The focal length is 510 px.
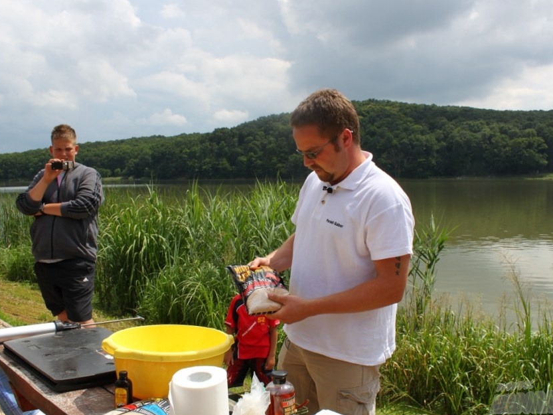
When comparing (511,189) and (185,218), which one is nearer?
(185,218)

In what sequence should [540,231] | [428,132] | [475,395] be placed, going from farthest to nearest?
[428,132], [540,231], [475,395]

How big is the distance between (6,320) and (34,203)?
7.82 feet

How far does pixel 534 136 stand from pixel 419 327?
6332 centimetres

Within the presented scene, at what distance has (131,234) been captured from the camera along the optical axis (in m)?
7.15

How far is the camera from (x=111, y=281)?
24.5 feet

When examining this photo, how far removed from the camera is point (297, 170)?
48.0 ft

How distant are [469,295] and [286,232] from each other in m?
4.69

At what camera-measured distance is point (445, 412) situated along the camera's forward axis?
409 centimetres

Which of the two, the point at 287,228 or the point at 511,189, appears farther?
the point at 511,189

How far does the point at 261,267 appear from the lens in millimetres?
2197

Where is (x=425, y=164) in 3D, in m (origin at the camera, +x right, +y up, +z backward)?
(16.35, 4.74, -55.45)

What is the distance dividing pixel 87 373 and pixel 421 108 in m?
63.8

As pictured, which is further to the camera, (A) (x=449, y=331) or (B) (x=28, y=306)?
(B) (x=28, y=306)

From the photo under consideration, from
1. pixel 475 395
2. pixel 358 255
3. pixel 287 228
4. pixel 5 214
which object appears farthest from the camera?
pixel 5 214

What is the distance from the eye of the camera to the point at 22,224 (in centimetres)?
1090

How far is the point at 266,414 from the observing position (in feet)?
5.18

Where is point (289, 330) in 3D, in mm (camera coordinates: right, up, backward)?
(59, -542, -2239)

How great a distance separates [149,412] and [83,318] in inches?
111

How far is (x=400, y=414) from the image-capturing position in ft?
13.4

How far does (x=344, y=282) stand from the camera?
6.66 ft

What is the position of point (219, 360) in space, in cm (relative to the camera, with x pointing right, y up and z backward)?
(-19, -52, -172)

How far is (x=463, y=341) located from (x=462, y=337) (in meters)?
0.06
